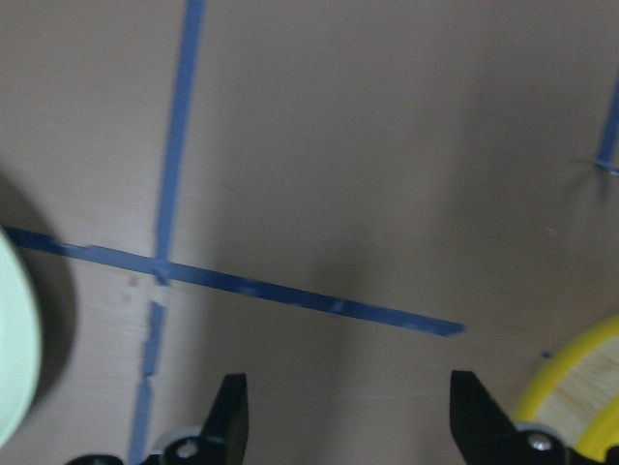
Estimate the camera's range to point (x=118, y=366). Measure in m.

0.275

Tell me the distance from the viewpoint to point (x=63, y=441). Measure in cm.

28.1

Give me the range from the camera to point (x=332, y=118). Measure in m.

0.258

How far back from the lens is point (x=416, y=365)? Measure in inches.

11.0

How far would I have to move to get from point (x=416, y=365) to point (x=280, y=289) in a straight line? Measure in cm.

9.7

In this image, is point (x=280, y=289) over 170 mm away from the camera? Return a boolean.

True

